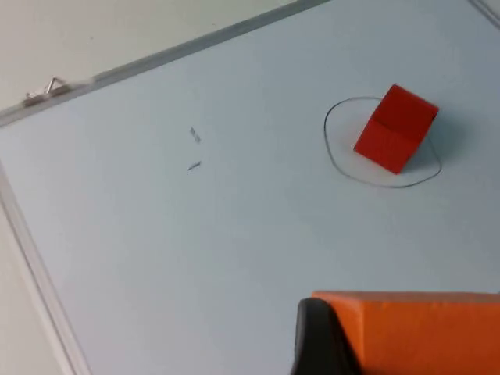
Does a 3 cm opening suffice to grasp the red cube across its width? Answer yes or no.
no
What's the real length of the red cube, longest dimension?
around 7.1 cm
